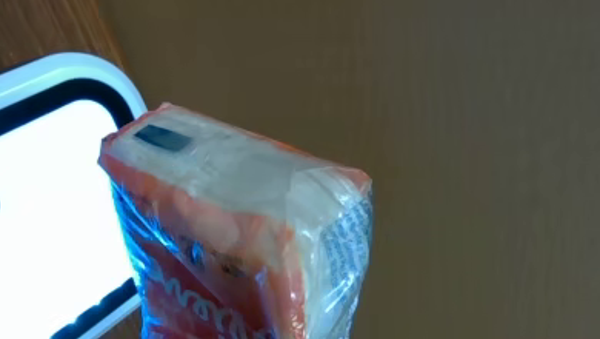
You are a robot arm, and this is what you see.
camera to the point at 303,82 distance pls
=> ~24.7 cm
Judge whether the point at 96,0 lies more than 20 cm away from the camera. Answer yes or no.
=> yes
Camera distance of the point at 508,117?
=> ~21.7 cm
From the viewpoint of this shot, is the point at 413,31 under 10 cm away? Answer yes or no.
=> no
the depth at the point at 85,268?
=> ~15.8 cm
